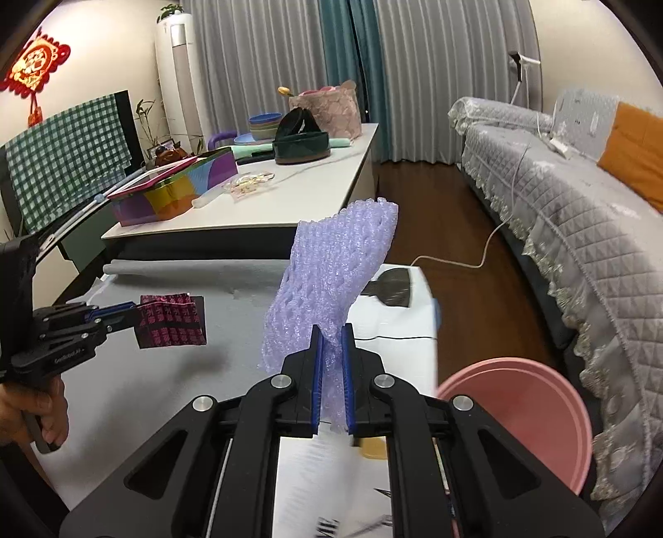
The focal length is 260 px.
- the wrapper at column 172, row 321 depth (from camera): 214 mm
- distance from camera to the white table at column 315, row 190: 387 mm
- lens-to-dark green basket at column 303, row 149 distance: 543 mm
- distance camera to pixel column 262, row 68: 1568 mm
